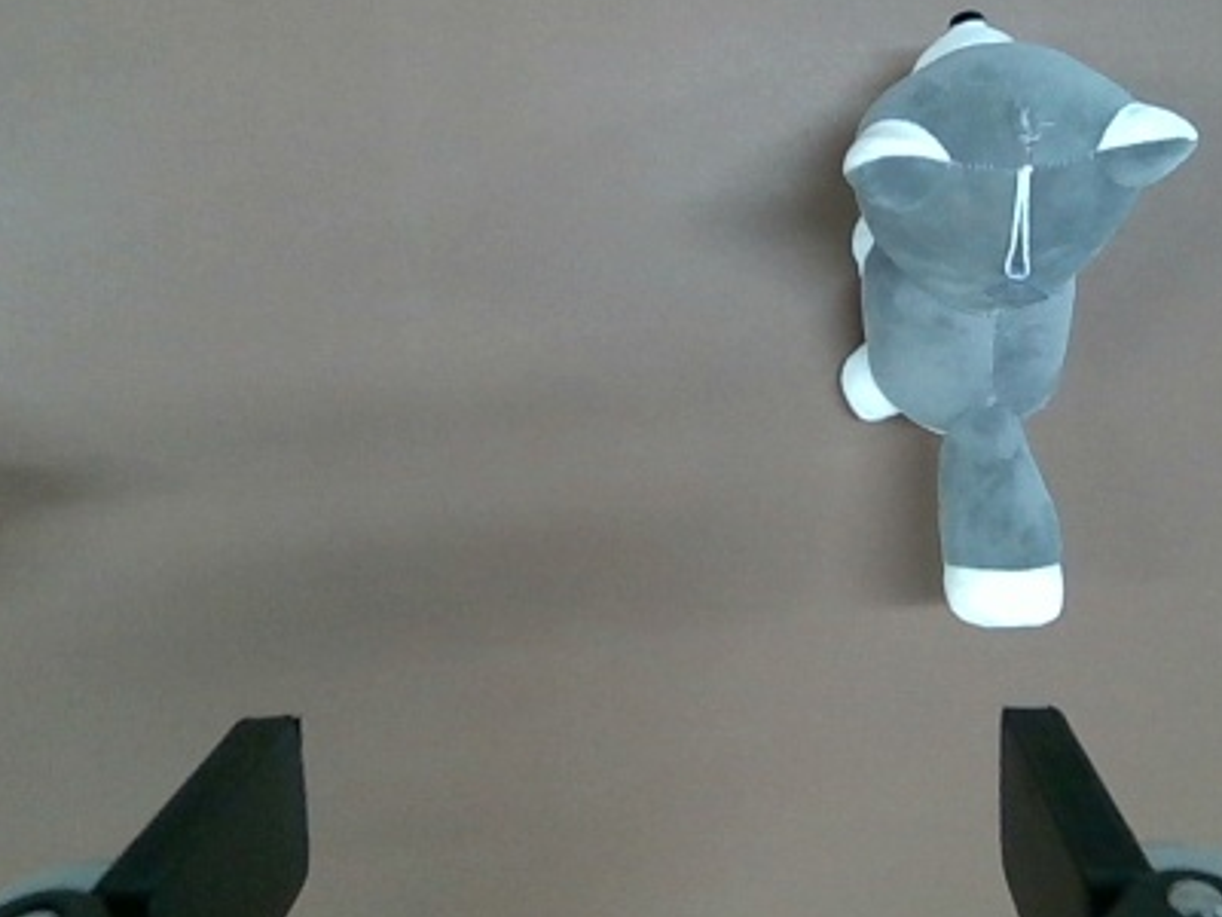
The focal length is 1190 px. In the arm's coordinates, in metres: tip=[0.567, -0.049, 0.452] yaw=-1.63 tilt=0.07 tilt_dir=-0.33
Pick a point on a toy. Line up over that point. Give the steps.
Toy: pixel (1006, 157)
Spot straight below the gripper: (686, 372)
Offset right in the picture ≈ 0.128 m
Offset up in the picture ≈ 0.099 m
Picture right, in the arm's axes = (cos(yaw), sin(yaw)) = (cos(-1.63), sin(-1.63)) = (-0.059, -0.998)
Picture up, in the arm's axes = (-sin(yaw), cos(yaw)) = (0.998, -0.059)
Move = offset right * picture right + offset up * picture up = 0.128 * (-0.059, -0.998) + 0.099 * (0.998, -0.059) = (0.091, -0.134) m
Target = tip + move = (0.567, -0.049) + (0.091, -0.134) = (0.658, -0.183) m
Length of the move = sqrt(0.091^2 + (-0.134)^2) = 0.162 m
Lined up before the move (within 0.02 m)? 0.162 >= 0.02, so no
